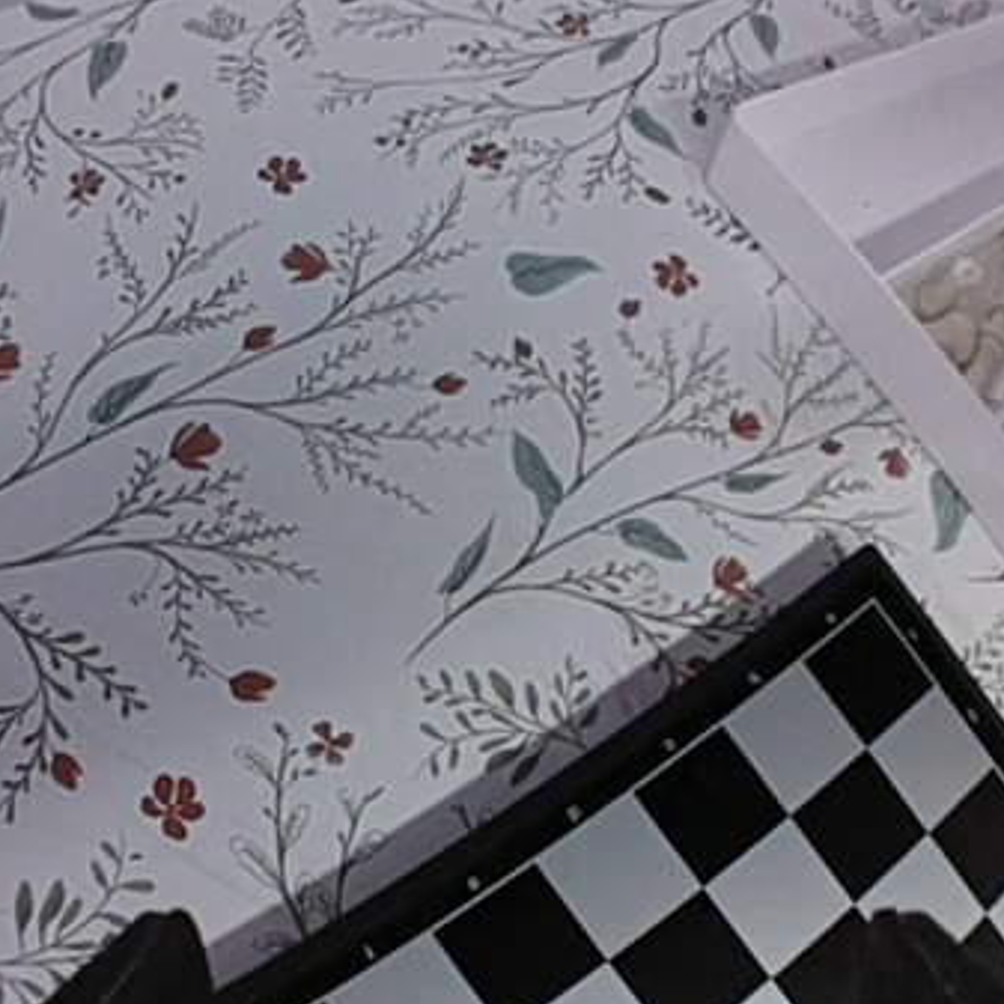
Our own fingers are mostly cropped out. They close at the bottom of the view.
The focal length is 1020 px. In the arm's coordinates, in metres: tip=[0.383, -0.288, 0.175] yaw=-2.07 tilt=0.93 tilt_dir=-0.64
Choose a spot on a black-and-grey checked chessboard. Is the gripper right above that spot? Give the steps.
Black-and-grey checked chessboard: at (603, 993)
Going straight down, the gripper lands at: (419, 949)
Gap right in the picture: about 0.045 m
Gap up in the picture: about -0.012 m
Picture right, in the arm's axes = (cos(yaw), sin(yaw)) = (cos(-2.07), sin(-2.07)) = (-0.479, -0.878)
Picture up, in the arm's axes = (-sin(yaw), cos(yaw)) = (0.878, -0.479)
Move = gap right * picture right + gap up * picture up = 0.045 * (-0.479, -0.878) + (-0.012) * (0.878, -0.479) = (-0.032, -0.034) m
Target = tip + move = (0.383, -0.288) + (-0.032, -0.034) = (0.351, -0.322) m
Distance to move = sqrt((-0.032)^2 + (-0.034)^2) = 0.047 m
Lined up (within 0.02 m)? 0.047 >= 0.02, so no
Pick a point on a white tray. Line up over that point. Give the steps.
White tray: at (886, 165)
Going straight down, the gripper lands at: (419, 949)
Gap right in the picture: about 0.177 m
Gap up in the picture: about 0.289 m
Picture right, in the arm's axes = (cos(yaw), sin(yaw)) = (cos(-2.07), sin(-2.07)) = (-0.479, -0.878)
Picture up, in the arm's axes = (-sin(yaw), cos(yaw)) = (0.878, -0.479)
Move = gap right * picture right + gap up * picture up = 0.177 * (-0.479, -0.878) + 0.289 * (0.878, -0.479) = (0.169, -0.294) m
Target = tip + move = (0.383, -0.288) + (0.169, -0.294) = (0.552, -0.582) m
Distance to move = sqrt(0.169^2 + (-0.294)^2) = 0.339 m
Already lined up (within 0.02 m)? 0.339 >= 0.02, so no
